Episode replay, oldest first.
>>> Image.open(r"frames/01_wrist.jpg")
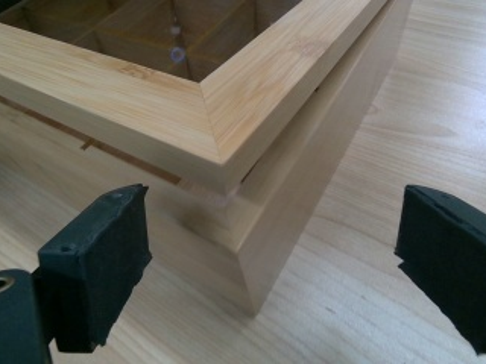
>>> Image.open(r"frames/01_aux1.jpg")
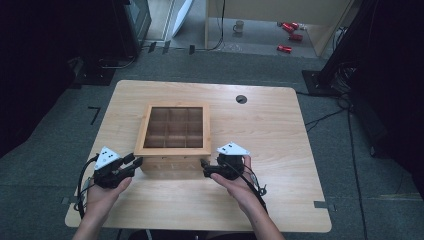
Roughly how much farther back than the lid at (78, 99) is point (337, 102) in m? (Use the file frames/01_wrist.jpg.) Point (337, 102) sits 0.049m further back.
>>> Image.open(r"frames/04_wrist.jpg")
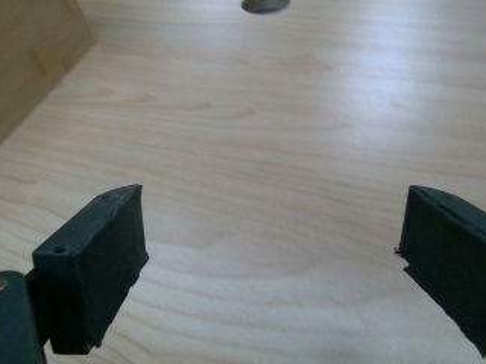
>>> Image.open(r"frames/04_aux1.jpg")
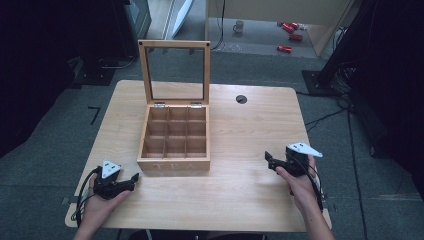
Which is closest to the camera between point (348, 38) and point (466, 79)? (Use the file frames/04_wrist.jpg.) That's point (466, 79).
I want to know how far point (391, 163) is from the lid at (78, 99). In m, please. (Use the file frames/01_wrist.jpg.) Estimated: 0.176m.
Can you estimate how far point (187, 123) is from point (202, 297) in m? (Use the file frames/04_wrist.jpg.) I'd say 0.128m.
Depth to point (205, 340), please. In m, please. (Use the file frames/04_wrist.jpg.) The depth is 0.151m.
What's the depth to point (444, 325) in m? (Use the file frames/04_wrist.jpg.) Close to 0.143m.
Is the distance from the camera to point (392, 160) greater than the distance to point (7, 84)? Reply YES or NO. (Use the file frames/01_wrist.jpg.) YES
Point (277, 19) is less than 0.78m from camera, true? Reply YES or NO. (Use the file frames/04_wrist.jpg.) YES
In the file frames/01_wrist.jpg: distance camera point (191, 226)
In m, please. The camera is 0.098m from point (191, 226).
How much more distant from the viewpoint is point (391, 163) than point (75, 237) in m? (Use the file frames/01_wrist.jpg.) Point (391, 163) sits 0.137m further back.
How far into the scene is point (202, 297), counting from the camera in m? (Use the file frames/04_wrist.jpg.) The camera is 0.163m from point (202, 297).
